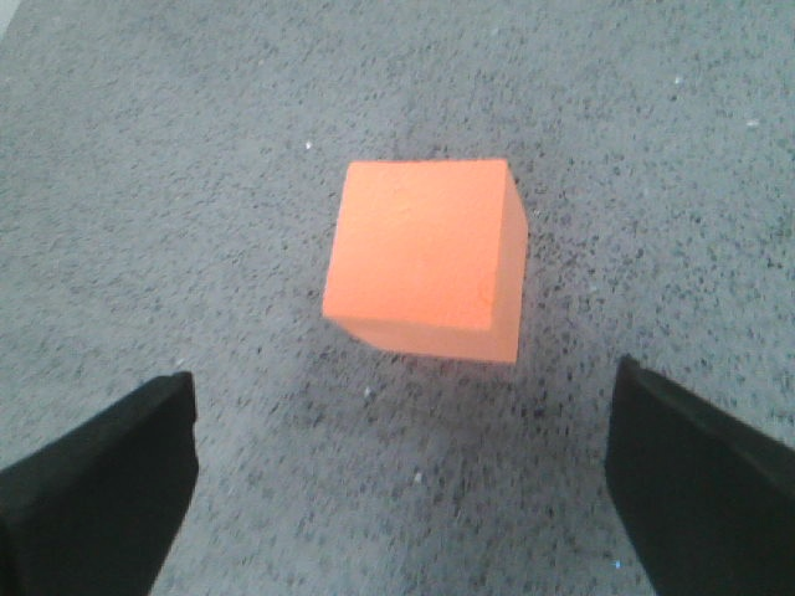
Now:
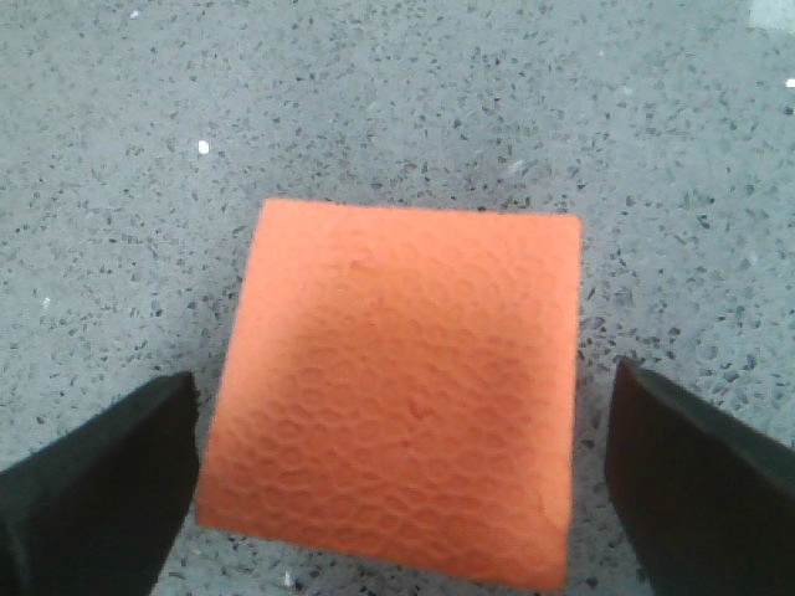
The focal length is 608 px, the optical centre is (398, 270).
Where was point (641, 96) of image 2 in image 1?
[582, 97]
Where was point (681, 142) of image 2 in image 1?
[605, 124]
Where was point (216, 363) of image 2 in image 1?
[321, 275]
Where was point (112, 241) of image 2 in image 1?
[255, 207]
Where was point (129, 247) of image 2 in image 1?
[266, 210]
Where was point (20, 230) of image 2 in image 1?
[198, 203]
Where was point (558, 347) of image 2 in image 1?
[491, 224]
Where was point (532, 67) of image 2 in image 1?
[514, 82]
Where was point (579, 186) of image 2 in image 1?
[541, 156]
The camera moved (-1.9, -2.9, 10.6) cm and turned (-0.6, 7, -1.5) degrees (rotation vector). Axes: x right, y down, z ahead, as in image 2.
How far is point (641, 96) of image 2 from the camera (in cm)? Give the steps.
In image 1: (582, 97)
Lens distortion: small
Without the rotation = (582, 97) rotated by (0.6, -7, 1.5) degrees = (508, 99)
Parallax in x = 508 - 641 = -133 px
Pixels from centre = 508 - 398 = 110 px
Depth = (focal length · move right - pixels from centre · move ahead) / parallax = (608 · (-1.9) - 110 · 10.6) / (-133) = (-1155.2 - 1166) / (-133) = -2321.2 / (-133) = 17.5 cm
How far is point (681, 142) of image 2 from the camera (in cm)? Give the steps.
In image 1: (605, 124)
Lens distortion: small
Without the rotation = (605, 124) rotated by (0.6, -7, 1.5) degrees = (529, 127)
Parallax in x = 529 - 681 = -152 px
Pixels from centre = 529 - 398 = 131 px
Depth = (focal length · move right - pixels from centre · move ahead) / parallax = (608 · (-1.9) - 131 · 10.6) / (-152) = (-1155.2 - 1388.6) / (-152) = -2543.8 / (-152) = 16.7 cm
